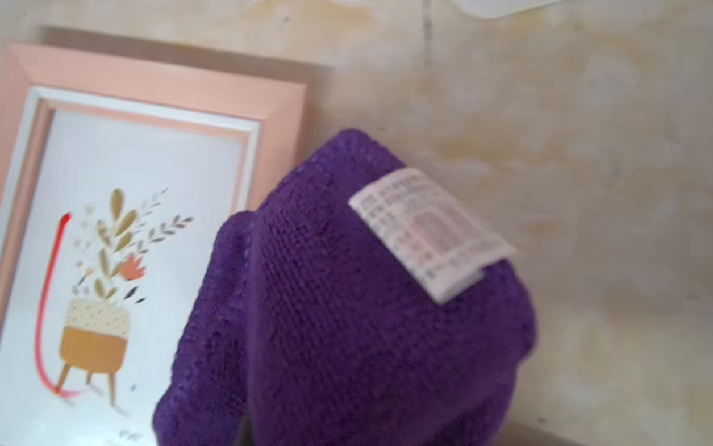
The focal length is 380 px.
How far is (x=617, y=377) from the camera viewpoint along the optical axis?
0.19m

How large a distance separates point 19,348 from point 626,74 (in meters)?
0.30

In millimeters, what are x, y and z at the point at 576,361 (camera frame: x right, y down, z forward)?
(88, 53, 185)

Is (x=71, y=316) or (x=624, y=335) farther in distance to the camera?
(x=624, y=335)

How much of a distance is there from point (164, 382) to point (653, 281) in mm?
213

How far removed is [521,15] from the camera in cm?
19.3

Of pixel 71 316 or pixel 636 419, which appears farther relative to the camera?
pixel 636 419

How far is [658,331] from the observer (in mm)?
189

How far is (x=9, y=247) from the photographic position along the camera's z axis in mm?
158

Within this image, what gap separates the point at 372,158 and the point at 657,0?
0.624 ft

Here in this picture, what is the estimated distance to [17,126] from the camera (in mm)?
163

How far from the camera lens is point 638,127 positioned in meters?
0.20

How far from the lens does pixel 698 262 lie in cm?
19.3

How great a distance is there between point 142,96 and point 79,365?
122mm

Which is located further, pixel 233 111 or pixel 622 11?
pixel 622 11

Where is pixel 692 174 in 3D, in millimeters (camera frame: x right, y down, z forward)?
(141, -21, 195)

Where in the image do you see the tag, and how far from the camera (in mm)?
(430,234), 75 mm

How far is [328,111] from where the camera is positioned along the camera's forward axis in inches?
7.13
